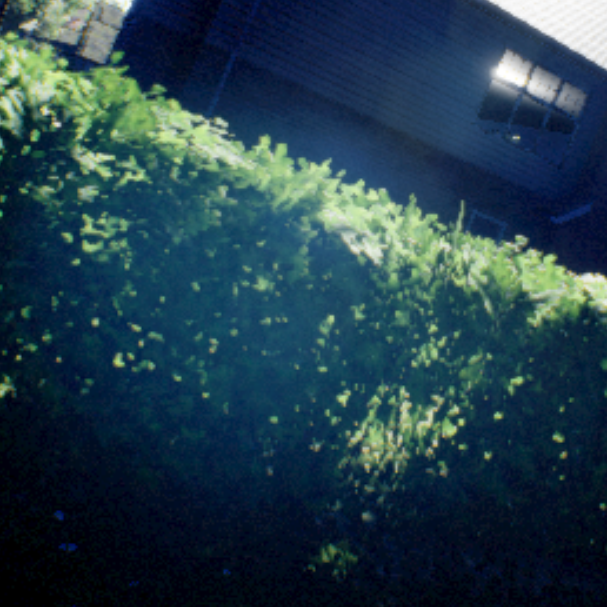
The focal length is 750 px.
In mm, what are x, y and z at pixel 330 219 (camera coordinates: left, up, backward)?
(-219, 655, -5728)

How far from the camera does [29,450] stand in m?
5.41

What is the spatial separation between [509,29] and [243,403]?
1327 centimetres

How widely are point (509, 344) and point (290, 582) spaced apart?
2.48 metres

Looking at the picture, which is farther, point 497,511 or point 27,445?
point 497,511

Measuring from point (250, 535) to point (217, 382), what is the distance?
100cm

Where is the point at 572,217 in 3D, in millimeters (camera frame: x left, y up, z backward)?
(-6406, 2027, -17177)

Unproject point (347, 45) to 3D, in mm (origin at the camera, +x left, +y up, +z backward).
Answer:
(-888, 5357, -14969)

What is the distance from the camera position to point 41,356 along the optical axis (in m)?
5.15

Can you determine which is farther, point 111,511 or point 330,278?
point 330,278

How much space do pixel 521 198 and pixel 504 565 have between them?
1245 centimetres

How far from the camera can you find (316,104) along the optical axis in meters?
15.2

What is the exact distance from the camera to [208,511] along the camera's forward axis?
562 centimetres

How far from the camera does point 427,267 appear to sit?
6077 mm

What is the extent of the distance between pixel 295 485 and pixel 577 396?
2.37 m

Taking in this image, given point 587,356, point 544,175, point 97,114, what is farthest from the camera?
point 544,175

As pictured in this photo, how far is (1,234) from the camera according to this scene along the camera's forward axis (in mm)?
5168

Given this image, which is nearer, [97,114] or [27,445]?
[97,114]

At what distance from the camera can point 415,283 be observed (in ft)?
19.1

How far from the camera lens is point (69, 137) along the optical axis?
5.03 meters

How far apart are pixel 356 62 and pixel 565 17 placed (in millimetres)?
6296

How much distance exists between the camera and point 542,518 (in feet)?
22.1

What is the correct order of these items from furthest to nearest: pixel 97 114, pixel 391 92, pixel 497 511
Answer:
pixel 391 92 > pixel 497 511 > pixel 97 114
